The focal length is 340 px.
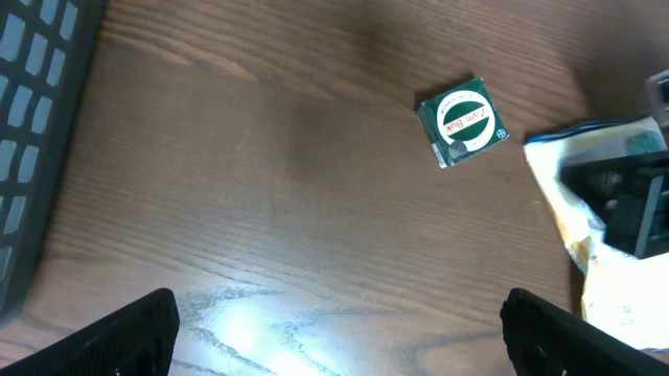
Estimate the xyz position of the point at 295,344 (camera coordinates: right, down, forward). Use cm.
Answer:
(-3.8, 13.8, 30.1)

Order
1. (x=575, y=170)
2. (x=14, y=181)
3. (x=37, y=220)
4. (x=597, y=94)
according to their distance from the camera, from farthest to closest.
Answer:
1. (x=597, y=94)
2. (x=575, y=170)
3. (x=37, y=220)
4. (x=14, y=181)

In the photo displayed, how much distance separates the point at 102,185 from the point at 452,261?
321 mm

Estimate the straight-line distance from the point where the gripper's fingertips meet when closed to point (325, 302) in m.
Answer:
0.22

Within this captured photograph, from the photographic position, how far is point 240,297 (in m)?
0.30

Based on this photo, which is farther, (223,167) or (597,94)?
(597,94)

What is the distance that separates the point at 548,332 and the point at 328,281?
24.5cm

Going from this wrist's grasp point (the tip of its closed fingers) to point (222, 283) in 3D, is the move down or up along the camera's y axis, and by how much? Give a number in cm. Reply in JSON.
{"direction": "down", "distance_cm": 4.9}

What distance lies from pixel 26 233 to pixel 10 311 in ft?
0.21

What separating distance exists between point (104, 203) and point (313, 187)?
7.12 inches

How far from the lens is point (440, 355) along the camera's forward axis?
31.5 cm

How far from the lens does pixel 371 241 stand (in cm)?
31.4

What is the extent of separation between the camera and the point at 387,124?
32.2cm

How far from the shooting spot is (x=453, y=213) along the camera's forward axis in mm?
324

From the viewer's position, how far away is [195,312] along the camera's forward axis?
0.29 metres

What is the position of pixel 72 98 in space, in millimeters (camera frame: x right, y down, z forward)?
(-221, -76, 281)

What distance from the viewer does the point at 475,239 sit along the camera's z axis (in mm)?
325

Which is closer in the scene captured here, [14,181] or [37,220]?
[14,181]

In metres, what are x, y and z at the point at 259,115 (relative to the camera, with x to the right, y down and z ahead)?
(-0.071, -0.067, 0.310)

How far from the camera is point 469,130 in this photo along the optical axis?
30.6 cm

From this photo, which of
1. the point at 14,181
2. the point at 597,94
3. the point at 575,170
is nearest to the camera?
the point at 14,181

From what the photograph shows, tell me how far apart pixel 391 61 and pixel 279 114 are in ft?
0.39

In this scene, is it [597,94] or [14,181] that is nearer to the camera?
[14,181]

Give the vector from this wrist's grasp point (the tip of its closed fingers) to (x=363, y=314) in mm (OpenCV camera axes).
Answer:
(24, 81, 214)

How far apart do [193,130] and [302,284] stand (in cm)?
16.9

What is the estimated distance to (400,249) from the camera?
0.32 meters

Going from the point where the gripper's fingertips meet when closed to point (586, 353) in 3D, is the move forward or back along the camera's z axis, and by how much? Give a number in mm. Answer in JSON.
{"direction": "back", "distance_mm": 32}
